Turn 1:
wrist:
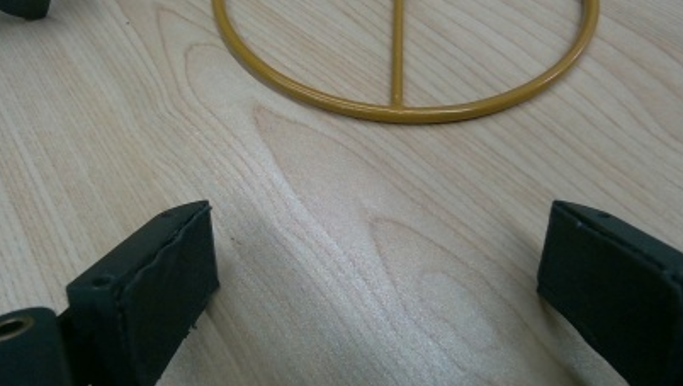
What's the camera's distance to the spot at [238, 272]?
It's 0.106 m away.
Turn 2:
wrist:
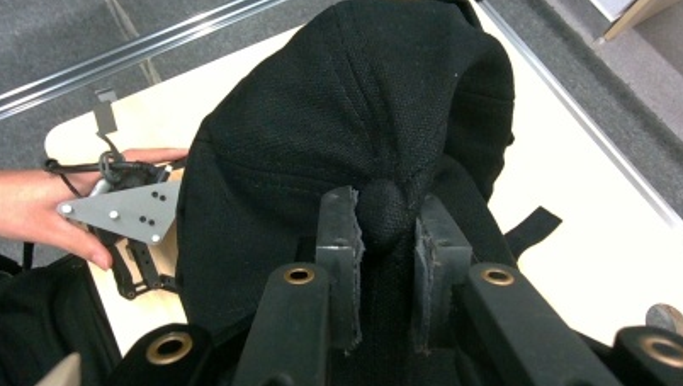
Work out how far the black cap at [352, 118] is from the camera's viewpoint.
That's 0.103 m.
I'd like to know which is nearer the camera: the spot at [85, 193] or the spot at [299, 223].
Going with the spot at [299, 223].
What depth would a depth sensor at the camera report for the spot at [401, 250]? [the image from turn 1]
Depth: 0.108 m.
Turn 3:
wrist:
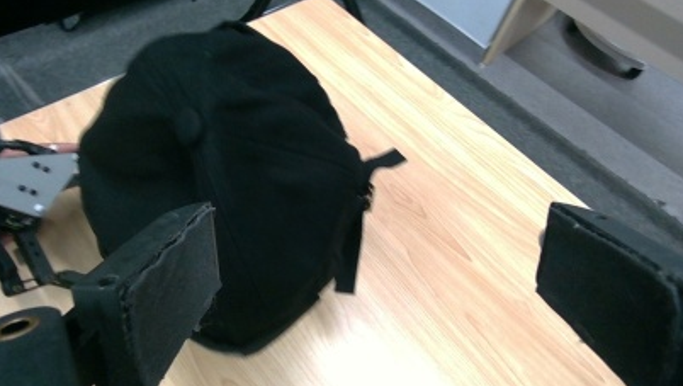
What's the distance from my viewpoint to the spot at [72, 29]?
That's 1.394 m.
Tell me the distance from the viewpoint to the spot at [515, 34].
Roughly 1.533 m.
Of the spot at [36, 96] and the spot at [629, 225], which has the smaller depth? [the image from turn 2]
The spot at [629, 225] is the nearer one.
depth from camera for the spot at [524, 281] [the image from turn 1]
Estimated at 0.103 m.
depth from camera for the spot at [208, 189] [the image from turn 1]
Its depth is about 0.119 m.
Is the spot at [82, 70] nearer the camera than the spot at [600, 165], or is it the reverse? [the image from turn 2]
It looks like the spot at [600, 165] is nearer.
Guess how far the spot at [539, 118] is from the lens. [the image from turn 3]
Maybe 1.412 m.
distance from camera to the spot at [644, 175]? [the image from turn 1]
0.119 m, roughly.
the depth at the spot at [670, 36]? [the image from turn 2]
It's 1.326 m away.
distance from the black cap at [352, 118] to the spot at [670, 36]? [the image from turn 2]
Roughly 1.797 m.
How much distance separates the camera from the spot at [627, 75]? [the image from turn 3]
1.624 m or so.
